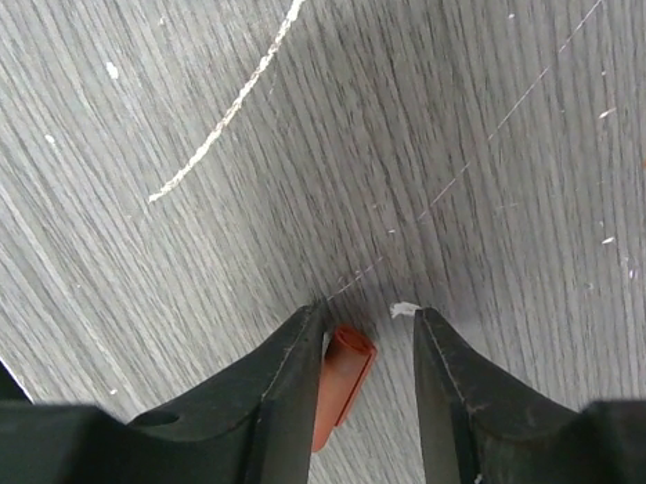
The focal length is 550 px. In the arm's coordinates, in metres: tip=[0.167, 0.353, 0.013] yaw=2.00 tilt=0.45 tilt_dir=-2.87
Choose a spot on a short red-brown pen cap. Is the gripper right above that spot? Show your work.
Short red-brown pen cap: at (349, 357)
Where the gripper would land: (366, 311)
Offset right in the picture ≈ -0.005 m
Offset up in the picture ≈ -0.010 m
Picture right, in the arm's axes = (cos(yaw), sin(yaw)) = (cos(2.00), sin(2.00)) = (-0.416, 0.909)
Picture up, in the arm's axes = (-sin(yaw), cos(yaw)) = (-0.909, -0.416)
Move = offset right × picture right + offset up × picture up = -0.005 × (-0.416, 0.909) + (-0.010) × (-0.909, -0.416) = (0.011, 0.000) m
Goal = tip + move = (0.167, 0.353) + (0.011, 0.000) = (0.178, 0.353) m
Length of the move = √(0.011² + 0.000²) = 0.011 m
Lined up (within 0.02 m)? 0.011 < 0.02, so yes
